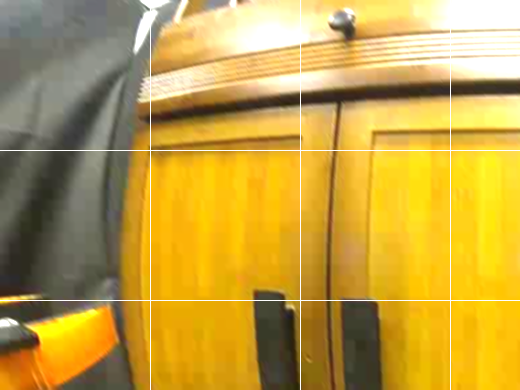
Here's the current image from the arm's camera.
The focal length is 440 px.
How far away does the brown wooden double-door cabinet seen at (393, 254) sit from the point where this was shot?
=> 34.6 cm
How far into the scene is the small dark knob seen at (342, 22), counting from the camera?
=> 39.7 cm
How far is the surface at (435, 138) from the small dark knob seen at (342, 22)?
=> 16.9 cm
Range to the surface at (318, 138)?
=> 40.4 cm
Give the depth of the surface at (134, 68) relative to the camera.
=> 142.4 cm
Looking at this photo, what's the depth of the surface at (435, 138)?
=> 34.0 cm
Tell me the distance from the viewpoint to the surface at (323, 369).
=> 37.3 cm
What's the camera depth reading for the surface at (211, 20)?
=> 52.4 cm
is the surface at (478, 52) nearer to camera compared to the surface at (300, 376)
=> yes
